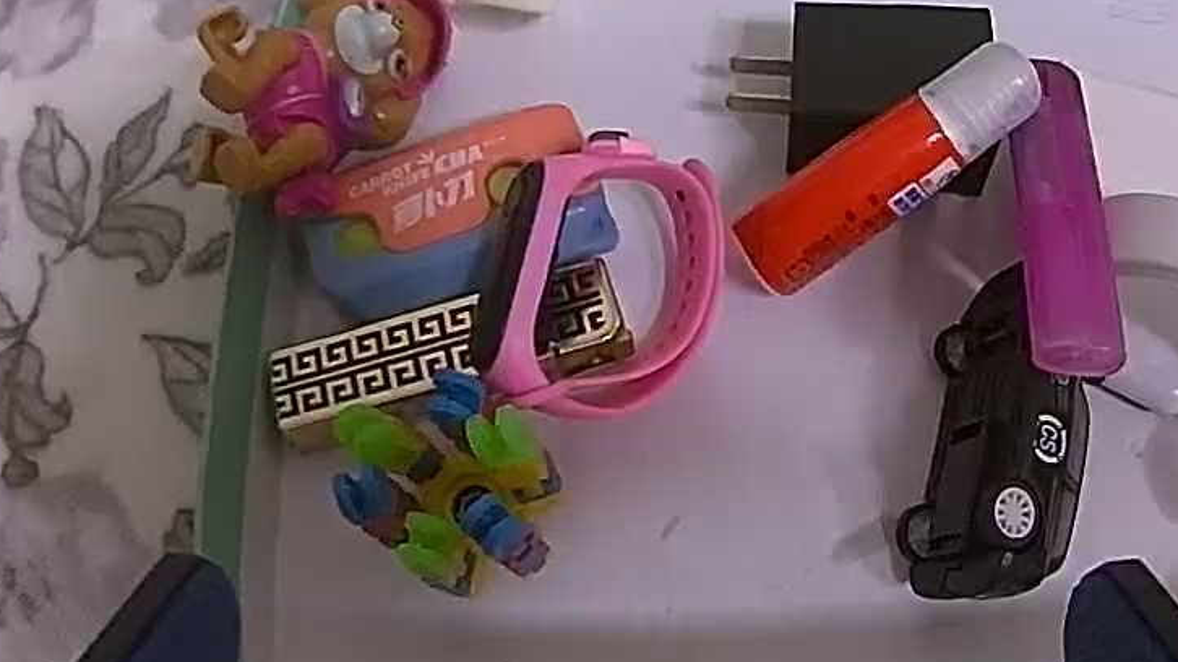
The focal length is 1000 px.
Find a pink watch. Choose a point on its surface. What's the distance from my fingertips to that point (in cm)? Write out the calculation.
Where the fingertips would meet: at (649, 545), depth ≈ 12.9 cm
Pink watch: at (503, 361), depth ≈ 19.5 cm
Forward = object depth - fingertip depth = 19.5 - 12.9 = 6.6 cm
Right of the fingertips ≈ -2.8 cm
Down from the fingertips ≈ -1.9 cm
Total distance = √(forward² + right² + down²) = √(6.6² + (-2.8)² + (-1.9)²) = 7.4 cm
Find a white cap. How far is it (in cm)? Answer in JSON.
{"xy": [990, 90], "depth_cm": 20.1}
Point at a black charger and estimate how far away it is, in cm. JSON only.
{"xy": [854, 60], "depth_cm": 23.2}
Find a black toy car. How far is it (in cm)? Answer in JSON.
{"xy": [990, 529], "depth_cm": 17.4}
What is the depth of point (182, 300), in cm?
24.2
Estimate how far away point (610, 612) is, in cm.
20.3
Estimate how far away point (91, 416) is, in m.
0.23
